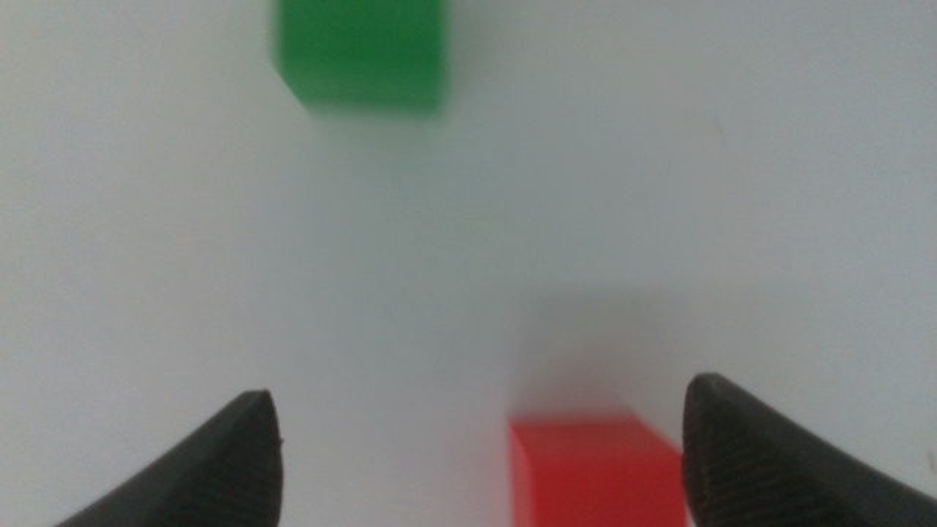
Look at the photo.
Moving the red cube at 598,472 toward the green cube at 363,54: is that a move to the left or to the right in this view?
Left
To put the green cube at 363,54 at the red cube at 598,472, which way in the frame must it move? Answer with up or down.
Down
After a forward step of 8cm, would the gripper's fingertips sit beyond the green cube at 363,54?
No
